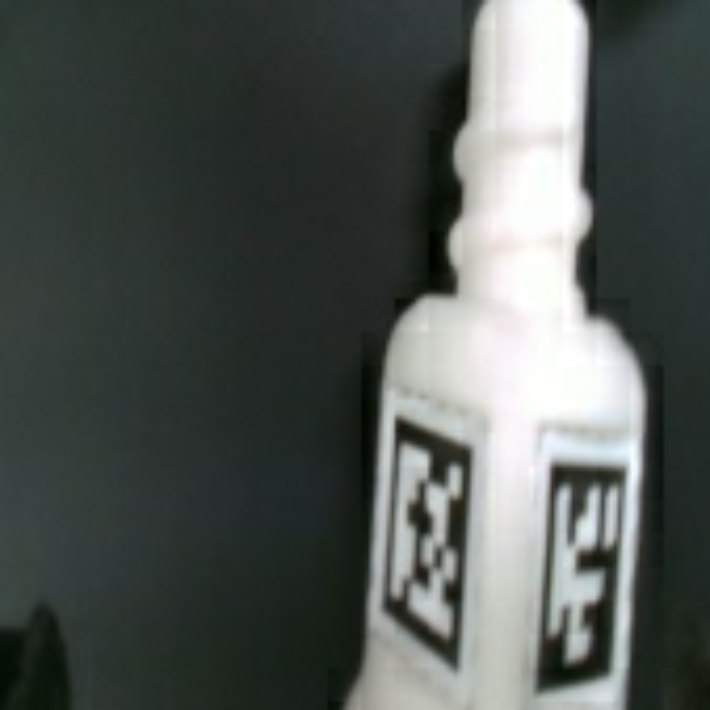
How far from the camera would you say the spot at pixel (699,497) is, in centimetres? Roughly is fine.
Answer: around 15 cm
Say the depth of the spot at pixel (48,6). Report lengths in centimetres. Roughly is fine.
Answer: around 13 cm
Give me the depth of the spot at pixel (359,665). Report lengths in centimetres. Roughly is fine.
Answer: around 15 cm
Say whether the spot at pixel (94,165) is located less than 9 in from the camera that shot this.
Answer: yep
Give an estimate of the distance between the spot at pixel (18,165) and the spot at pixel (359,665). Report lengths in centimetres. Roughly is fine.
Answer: around 10 cm
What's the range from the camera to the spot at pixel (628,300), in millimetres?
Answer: around 147 mm
